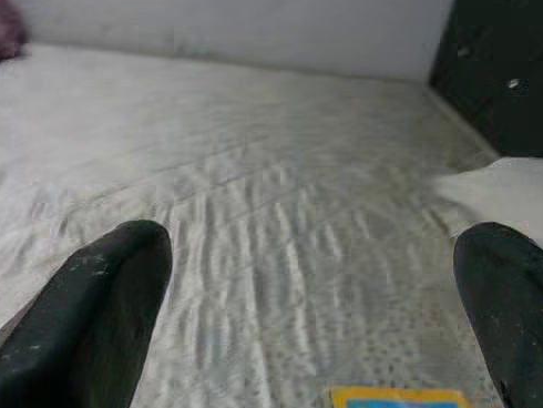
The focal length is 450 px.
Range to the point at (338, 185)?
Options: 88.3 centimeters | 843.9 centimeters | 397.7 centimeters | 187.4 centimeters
88.3 centimeters
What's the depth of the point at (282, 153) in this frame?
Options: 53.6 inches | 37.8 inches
37.8 inches
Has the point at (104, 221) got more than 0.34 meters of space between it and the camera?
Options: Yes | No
Yes
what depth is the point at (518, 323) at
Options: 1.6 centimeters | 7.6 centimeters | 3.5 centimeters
7.6 centimeters
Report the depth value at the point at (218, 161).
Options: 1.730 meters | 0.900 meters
0.900 meters
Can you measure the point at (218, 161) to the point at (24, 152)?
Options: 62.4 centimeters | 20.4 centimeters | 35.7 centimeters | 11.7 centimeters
35.7 centimeters
